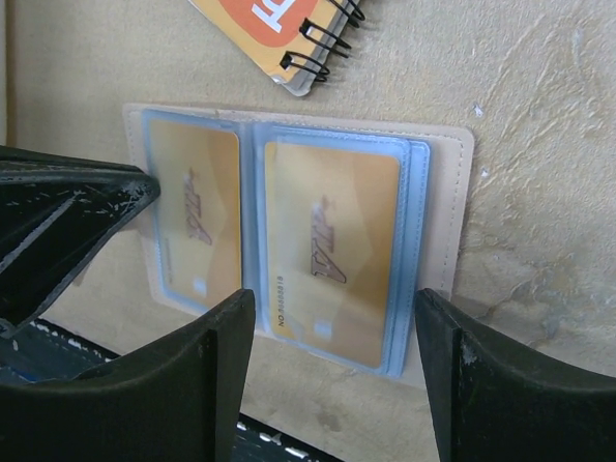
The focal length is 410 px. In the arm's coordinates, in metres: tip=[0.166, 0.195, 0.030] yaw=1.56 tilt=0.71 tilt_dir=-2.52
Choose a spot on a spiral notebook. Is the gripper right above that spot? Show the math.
Spiral notebook: at (288, 36)
Spot straight below the gripper: (351, 283)
Gap right in the picture ≈ -0.020 m
Gap up in the picture ≈ 0.088 m
Picture right, in the arm's axes = (cos(yaw), sin(yaw)) = (cos(1.56), sin(1.56)) = (0.011, 1.000)
Picture up, in the arm's axes = (-sin(yaw), cos(yaw)) = (-1.000, 0.011)
Move = gap right · picture right + gap up · picture up = -0.020 · (0.011, 1.000) + 0.088 · (-1.000, 0.011) = (-0.088, -0.019) m
New position = tip + move = (0.166, 0.195) + (-0.088, -0.019) = (0.078, 0.176) m
Length of the move = √((-0.088)² + (-0.019)²) = 0.090 m
Lined up (within 0.02 m)? 0.090 ≥ 0.02, so no
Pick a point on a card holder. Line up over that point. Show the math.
Card holder: at (300, 209)
Spot straight below the gripper: (351, 283)
Gap right in the picture ≈ -0.021 m
Gap up in the picture ≈ 0.028 m
Picture right, in the arm's axes = (cos(yaw), sin(yaw)) = (cos(1.56), sin(1.56)) = (0.011, 1.000)
Picture up, in the arm's axes = (-sin(yaw), cos(yaw)) = (-1.000, 0.011)
Move = gap right · picture right + gap up · picture up = -0.021 · (0.011, 1.000) + 0.028 · (-1.000, 0.011) = (-0.028, -0.021) m
New position = tip + move = (0.166, 0.195) + (-0.028, -0.021) = (0.138, 0.174) m
Length of the move = √((-0.028)² + (-0.021)²) = 0.035 m
Lined up before the move (within 0.02 m)? 0.035 ≥ 0.02, so no
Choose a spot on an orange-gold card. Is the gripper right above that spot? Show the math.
Orange-gold card: at (332, 199)
Spot straight below the gripper: (351, 283)
Gap right in the picture ≈ -0.008 m
Gap up in the picture ≈ 0.033 m
Picture right, in the arm's axes = (cos(yaw), sin(yaw)) = (cos(1.56), sin(1.56)) = (0.011, 1.000)
Picture up, in the arm's axes = (-sin(yaw), cos(yaw)) = (-1.000, 0.011)
Move = gap right · picture right + gap up · picture up = -0.008 · (0.011, 1.000) + 0.033 · (-1.000, 0.011) = (-0.033, -0.008) m
New position = tip + move = (0.166, 0.195) + (-0.033, -0.008) = (0.133, 0.187) m
Length of the move = √((-0.033)² + (-0.008)²) = 0.034 m
Lined up (within 0.02 m)? 0.034 ≥ 0.02, so no
